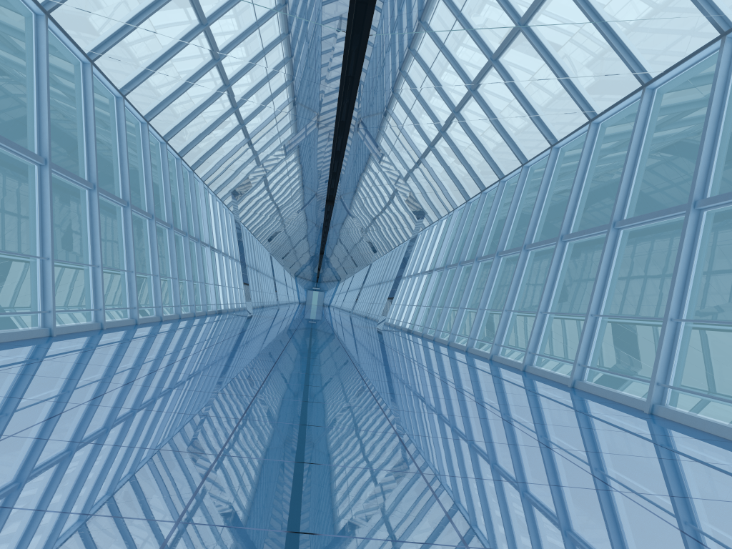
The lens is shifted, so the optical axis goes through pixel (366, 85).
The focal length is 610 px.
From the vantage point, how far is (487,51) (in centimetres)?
750

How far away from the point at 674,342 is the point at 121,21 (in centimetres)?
796

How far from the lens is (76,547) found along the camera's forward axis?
1808 millimetres

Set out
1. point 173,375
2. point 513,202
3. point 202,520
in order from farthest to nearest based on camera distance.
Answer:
1. point 513,202
2. point 173,375
3. point 202,520

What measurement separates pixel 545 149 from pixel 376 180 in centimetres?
425

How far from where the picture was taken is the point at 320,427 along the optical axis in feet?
12.8

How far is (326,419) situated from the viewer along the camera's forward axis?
4141 mm

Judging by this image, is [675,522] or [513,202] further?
[513,202]

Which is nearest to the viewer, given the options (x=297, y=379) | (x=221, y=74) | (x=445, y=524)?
(x=445, y=524)

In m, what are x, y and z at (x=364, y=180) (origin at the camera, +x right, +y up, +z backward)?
(-0.03, -2.37, -15.17)

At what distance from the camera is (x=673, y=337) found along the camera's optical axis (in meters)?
6.49

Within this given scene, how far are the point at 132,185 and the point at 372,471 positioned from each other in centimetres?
2820

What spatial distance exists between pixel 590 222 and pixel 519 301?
23.9ft

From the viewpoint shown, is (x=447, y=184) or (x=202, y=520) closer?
(x=202, y=520)

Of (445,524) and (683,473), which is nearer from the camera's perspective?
(445,524)

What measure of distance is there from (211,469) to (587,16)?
5745 millimetres

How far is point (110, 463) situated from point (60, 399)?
1.57 metres

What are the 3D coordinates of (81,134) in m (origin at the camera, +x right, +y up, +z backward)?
(-14.61, -2.51, -31.12)

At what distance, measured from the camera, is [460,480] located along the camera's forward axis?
2966mm

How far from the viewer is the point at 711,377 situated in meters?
32.2

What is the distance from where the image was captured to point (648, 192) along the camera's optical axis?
35200mm

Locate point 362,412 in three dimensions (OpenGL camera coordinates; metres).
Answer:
(-0.02, -2.47, -4.59)

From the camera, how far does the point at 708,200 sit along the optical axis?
6765 mm
